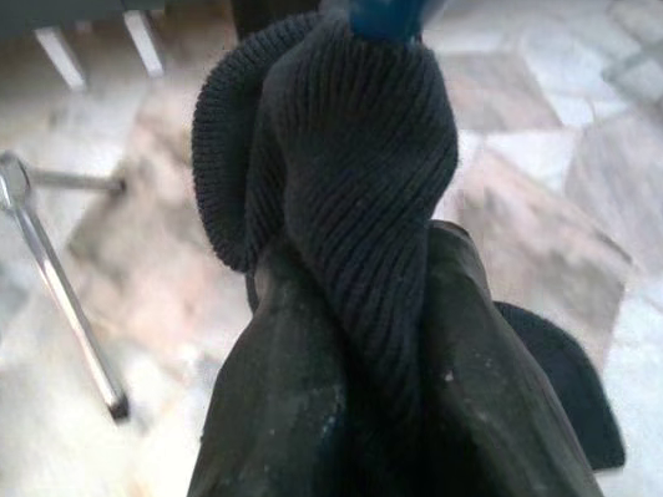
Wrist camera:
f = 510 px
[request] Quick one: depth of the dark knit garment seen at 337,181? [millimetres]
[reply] About 65 millimetres
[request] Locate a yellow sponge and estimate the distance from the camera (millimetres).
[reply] I can't tell, because I don't see any yellow sponge.
